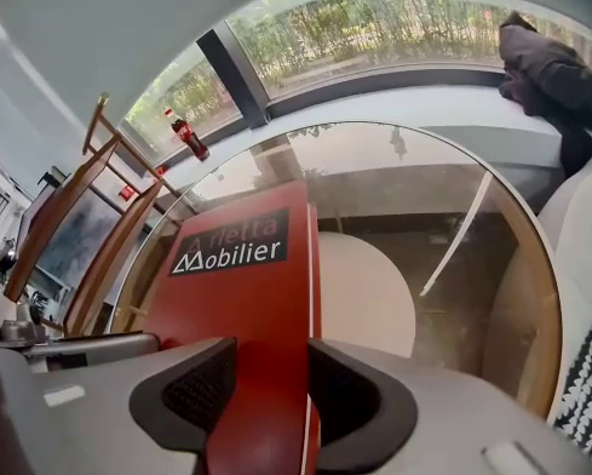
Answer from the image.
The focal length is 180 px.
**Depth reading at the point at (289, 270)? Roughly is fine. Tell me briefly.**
The point at (289, 270) sits about 4 inches away.

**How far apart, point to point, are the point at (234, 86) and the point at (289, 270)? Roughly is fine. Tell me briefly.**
The distance is about 26 inches.

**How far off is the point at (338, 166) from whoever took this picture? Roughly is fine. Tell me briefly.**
Its depth is about 12 inches.

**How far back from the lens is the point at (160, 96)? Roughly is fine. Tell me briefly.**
I'd say 25 inches.

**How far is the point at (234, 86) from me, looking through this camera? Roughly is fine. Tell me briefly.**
Approximately 19 inches.

